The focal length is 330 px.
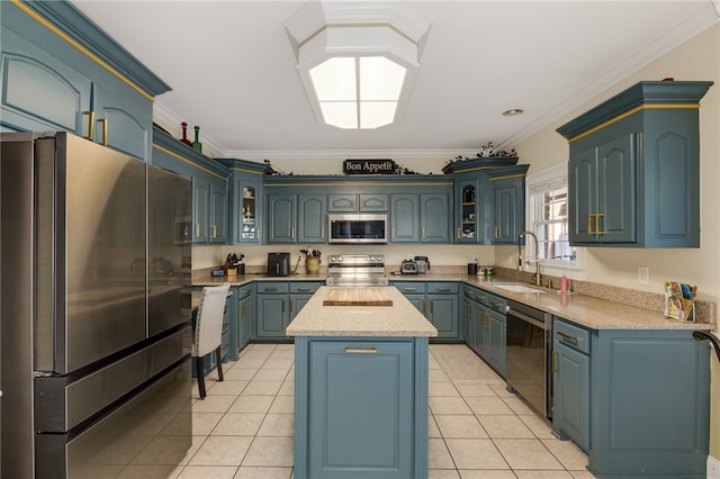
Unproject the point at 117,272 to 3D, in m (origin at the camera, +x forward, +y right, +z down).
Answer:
(1.47, -1.07, 0.15)

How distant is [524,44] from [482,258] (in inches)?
126

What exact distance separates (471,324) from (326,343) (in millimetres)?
2783

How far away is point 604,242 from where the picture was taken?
89.8 inches

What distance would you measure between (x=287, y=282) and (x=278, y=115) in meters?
2.08

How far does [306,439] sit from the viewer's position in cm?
176

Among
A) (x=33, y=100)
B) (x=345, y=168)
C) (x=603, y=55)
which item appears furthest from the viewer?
(x=345, y=168)

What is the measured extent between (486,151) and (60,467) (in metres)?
4.82

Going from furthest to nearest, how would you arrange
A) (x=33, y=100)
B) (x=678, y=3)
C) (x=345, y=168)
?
(x=345, y=168), (x=678, y=3), (x=33, y=100)

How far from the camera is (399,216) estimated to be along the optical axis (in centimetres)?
471

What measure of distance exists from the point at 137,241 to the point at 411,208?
3.62 meters

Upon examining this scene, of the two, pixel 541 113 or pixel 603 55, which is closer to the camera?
pixel 603 55

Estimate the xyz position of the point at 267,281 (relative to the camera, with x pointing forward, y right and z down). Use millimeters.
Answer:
(4398, -1224, 556)

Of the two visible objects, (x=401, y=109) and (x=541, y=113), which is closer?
(x=401, y=109)

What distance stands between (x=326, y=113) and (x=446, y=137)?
246cm

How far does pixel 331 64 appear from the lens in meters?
1.81

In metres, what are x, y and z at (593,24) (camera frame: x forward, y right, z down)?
(2.02, 1.42, -1.31)

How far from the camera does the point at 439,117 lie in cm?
356

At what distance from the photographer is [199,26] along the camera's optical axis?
6.77ft

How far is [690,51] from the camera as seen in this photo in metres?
2.06

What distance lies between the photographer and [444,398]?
2938mm

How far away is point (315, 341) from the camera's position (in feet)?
5.86
